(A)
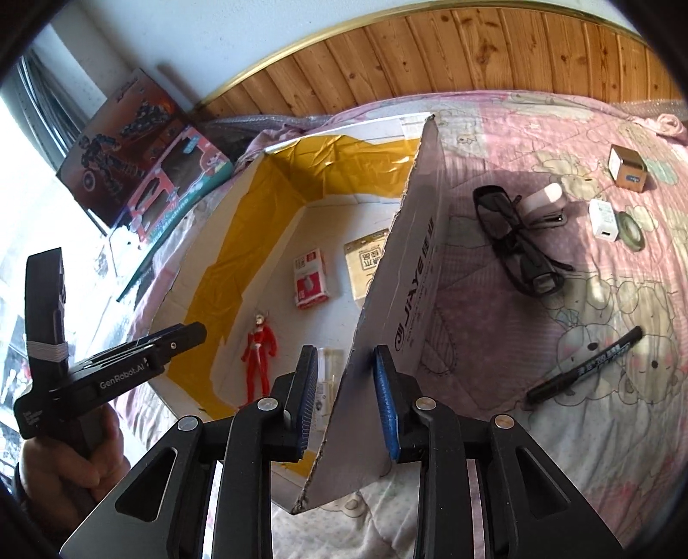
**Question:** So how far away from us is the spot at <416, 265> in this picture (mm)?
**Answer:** From the viewpoint of this photo, the spot at <416, 265> is 167 millimeters away.

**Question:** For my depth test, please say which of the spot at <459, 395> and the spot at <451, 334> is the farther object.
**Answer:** Given the spot at <459, 395> and the spot at <451, 334>, the farther one from the lens is the spot at <451, 334>.

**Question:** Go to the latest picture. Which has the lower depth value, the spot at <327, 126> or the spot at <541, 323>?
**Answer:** Of the spot at <327, 126> and the spot at <541, 323>, nearest the camera position is the spot at <541, 323>.

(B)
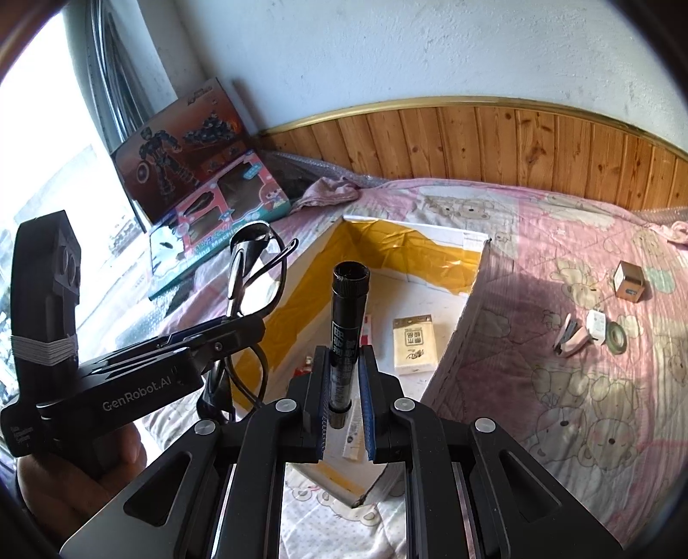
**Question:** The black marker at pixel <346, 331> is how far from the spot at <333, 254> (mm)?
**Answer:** Taking depth into account, the spot at <333, 254> and the black marker at pixel <346, 331> are 310 millimeters apart.

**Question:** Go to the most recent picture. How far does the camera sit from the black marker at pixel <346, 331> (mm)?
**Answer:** Looking through the camera, the black marker at pixel <346, 331> is about 107 millimeters away.

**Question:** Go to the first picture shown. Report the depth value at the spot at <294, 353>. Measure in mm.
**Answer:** As far as I can tell, the spot at <294, 353> is 272 millimeters from the camera.

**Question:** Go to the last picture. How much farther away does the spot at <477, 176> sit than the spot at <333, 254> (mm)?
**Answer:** The depth gap between the spot at <333, 254> and the farther spot at <477, 176> is 137 millimeters.

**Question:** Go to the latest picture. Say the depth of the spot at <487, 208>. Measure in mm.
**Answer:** Seen from the camera, the spot at <487, 208> lies at a depth of 502 millimeters.

